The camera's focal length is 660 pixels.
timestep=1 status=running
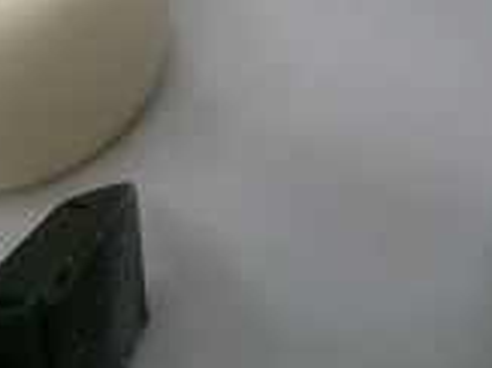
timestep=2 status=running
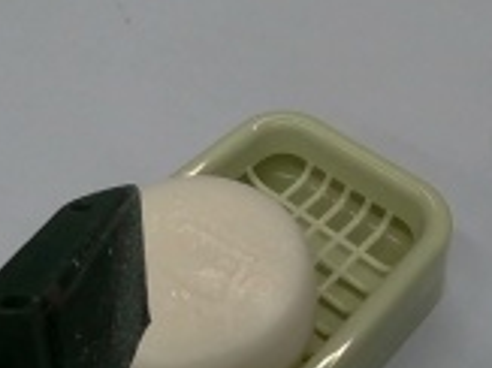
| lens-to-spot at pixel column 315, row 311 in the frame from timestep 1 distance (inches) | 4 |
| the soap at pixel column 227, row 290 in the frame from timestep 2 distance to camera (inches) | 7 |
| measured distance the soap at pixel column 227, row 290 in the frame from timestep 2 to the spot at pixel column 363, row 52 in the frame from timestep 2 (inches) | 7 |
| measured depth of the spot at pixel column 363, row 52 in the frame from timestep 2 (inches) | 12 |
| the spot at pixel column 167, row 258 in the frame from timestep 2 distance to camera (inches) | 7 |
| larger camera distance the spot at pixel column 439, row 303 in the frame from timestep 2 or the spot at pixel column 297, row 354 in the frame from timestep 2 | spot at pixel column 439, row 303 in the frame from timestep 2 |
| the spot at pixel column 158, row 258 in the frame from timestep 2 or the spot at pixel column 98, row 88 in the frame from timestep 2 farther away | spot at pixel column 98, row 88 in the frame from timestep 2 |
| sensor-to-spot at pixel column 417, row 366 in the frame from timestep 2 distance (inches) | 8 |
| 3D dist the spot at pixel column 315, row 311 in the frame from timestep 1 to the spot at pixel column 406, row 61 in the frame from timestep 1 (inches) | 2 |
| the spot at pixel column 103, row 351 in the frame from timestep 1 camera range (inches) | 3 |
